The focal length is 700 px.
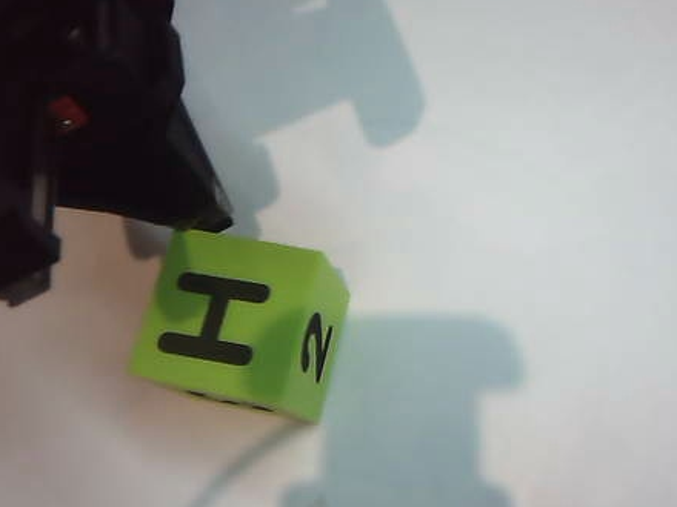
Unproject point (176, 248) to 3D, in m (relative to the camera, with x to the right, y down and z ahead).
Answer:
(-0.052, -0.002, 0.229)

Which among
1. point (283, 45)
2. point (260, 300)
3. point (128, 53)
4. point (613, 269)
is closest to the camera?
point (128, 53)

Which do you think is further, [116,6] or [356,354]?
[356,354]

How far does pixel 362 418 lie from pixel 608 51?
0.185 metres

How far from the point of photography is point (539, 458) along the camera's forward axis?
242mm

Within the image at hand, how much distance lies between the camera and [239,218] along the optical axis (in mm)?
288

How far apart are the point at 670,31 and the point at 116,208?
237 millimetres

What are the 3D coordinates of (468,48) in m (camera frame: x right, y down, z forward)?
(0.056, -0.089, 0.302)

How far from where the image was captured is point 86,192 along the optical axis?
7.76 inches

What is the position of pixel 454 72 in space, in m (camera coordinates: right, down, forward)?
(0.050, -0.077, 0.299)

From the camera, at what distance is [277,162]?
0.295 metres

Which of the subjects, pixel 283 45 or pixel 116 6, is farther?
pixel 283 45

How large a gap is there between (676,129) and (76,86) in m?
0.230

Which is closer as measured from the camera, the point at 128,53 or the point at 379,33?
the point at 128,53

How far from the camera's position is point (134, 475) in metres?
0.258

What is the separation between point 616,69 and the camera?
29.0 cm

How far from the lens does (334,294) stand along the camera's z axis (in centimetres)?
24.7

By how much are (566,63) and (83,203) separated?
0.665ft

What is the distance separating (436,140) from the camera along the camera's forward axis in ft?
0.949

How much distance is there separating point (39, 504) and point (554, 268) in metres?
0.208

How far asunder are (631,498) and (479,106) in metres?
0.164

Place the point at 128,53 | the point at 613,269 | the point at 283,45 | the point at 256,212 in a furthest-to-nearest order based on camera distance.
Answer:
the point at 283,45
the point at 256,212
the point at 613,269
the point at 128,53

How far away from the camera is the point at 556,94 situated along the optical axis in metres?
0.289
